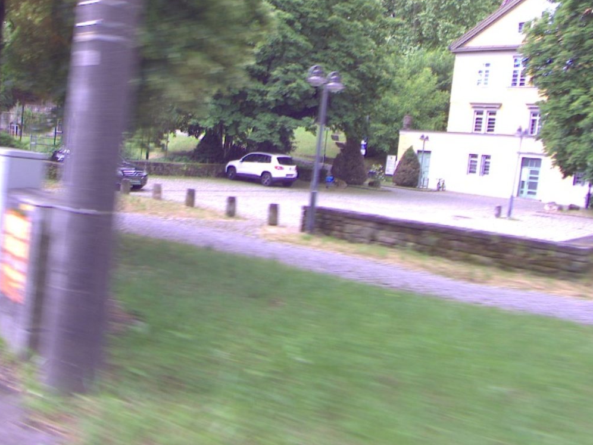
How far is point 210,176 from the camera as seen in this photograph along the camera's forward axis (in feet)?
105

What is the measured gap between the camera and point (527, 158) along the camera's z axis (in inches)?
1739

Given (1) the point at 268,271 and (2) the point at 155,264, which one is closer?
(2) the point at 155,264

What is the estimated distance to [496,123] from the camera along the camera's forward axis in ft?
149

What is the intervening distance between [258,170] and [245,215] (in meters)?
14.0

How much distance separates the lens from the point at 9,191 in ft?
13.9

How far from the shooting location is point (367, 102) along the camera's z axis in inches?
1277

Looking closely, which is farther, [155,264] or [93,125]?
[155,264]

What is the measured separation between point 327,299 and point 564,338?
245 cm

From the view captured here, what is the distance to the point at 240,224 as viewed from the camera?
1460cm

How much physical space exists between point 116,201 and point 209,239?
27.9 feet

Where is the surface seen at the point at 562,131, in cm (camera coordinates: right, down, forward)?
(1274, -427, 2967)

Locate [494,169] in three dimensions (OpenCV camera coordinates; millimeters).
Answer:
(14671, -3858, 45502)

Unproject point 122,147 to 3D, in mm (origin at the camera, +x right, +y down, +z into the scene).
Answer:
(-1000, -415, 3283)

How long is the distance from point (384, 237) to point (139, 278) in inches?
285

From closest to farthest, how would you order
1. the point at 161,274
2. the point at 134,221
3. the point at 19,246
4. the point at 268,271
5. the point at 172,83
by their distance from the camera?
the point at 19,246, the point at 172,83, the point at 161,274, the point at 268,271, the point at 134,221

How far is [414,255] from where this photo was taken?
39.7 ft

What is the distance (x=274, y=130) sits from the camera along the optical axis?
98.1 feet

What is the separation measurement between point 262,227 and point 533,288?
6.28 meters

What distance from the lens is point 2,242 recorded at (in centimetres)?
414

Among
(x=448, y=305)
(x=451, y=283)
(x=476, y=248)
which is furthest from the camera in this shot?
(x=476, y=248)

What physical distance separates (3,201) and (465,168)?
45427 mm

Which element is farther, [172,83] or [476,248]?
[476,248]
